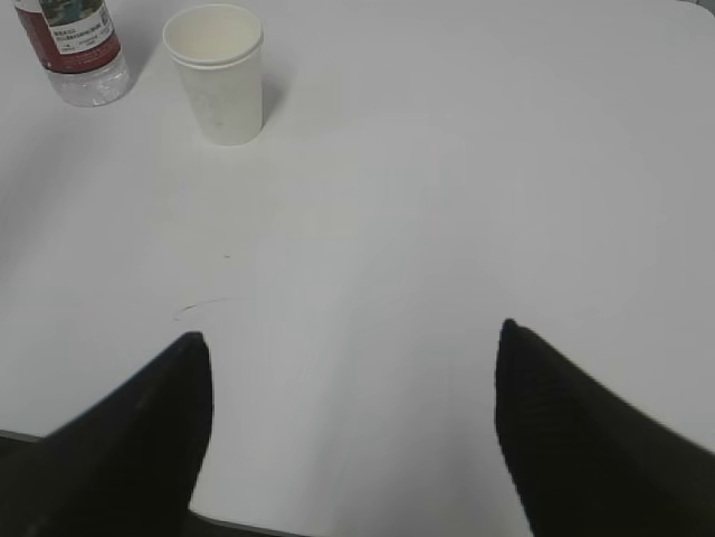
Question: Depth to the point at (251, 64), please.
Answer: 40.7 cm

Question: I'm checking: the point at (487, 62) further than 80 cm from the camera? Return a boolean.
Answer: false

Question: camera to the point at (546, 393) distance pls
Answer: 9.4 cm

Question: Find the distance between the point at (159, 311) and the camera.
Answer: 37.0 cm

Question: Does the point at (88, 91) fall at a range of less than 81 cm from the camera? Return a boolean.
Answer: true

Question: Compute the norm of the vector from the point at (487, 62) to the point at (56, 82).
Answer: 39.0 cm

